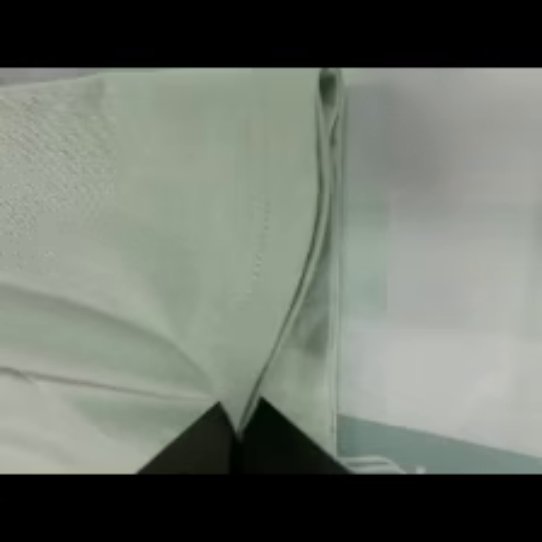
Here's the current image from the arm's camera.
Prompt: Which one is less deep in the scene, the spot at column 71, row 289 or the spot at column 509, row 354? Reply in plain English.
Response: The spot at column 509, row 354 is closer to the camera.

Prompt: Where along the depth axis is the spot at column 214, row 114, counting from the camera in meters? Reply in plain English.
Response: Close to 0.185 meters.

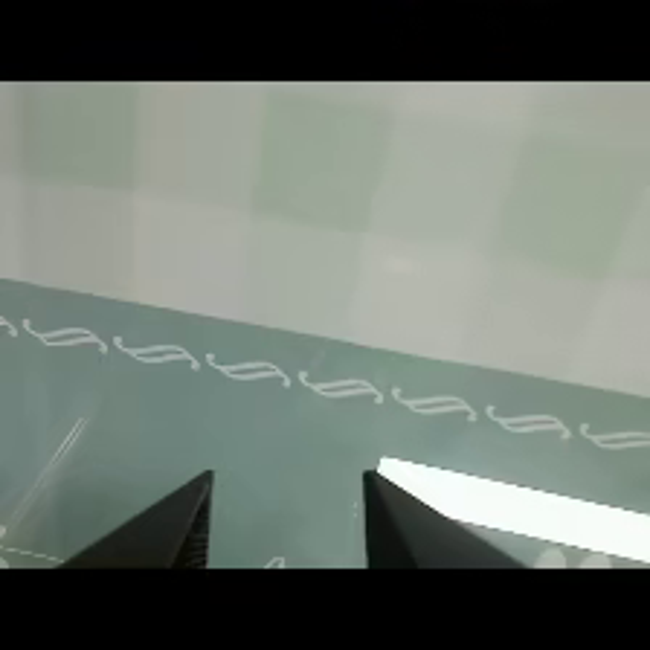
Prompt: Which one is less deep in the scene, the spot at column 21, row 494 or the spot at column 271, row 251? Reply in plain English.
Response: The spot at column 271, row 251 is closer to the camera.

Prompt: Where along the depth axis is the spot at column 619, row 497, counting from the camera in meters? Reply in plain English.
Response: Close to 0.269 meters.

